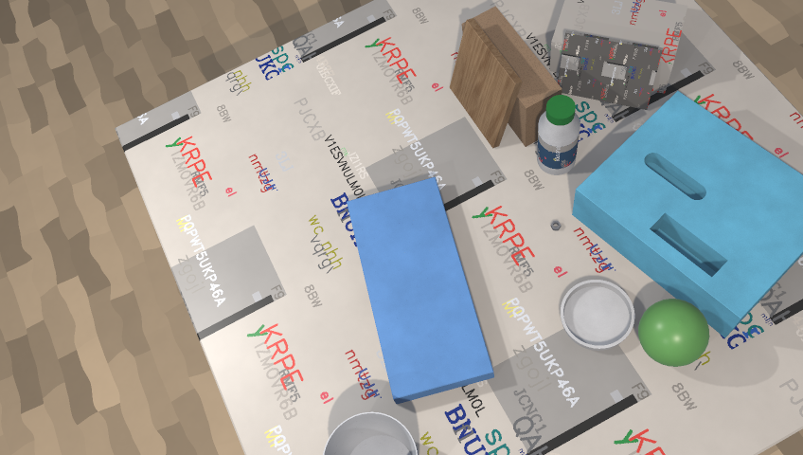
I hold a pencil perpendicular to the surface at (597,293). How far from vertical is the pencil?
about 0 degrees
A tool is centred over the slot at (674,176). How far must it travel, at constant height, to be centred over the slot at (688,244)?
about 78 mm
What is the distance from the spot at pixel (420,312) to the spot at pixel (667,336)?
about 247 mm
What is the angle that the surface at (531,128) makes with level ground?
about 90 degrees
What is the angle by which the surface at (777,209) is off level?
about 0 degrees
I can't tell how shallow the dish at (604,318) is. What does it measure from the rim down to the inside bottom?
about 9 mm
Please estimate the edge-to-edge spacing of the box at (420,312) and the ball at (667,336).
about 148 mm
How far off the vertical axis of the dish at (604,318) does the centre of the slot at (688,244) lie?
about 103 mm
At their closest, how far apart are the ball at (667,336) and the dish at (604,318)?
about 9 mm
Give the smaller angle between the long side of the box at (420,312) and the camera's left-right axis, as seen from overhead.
about 76 degrees
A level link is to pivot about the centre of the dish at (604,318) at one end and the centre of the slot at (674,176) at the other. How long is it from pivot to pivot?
about 156 mm
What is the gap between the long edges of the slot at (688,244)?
about 25 mm
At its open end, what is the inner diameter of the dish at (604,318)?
about 69 mm
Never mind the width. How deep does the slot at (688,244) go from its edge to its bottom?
about 38 mm
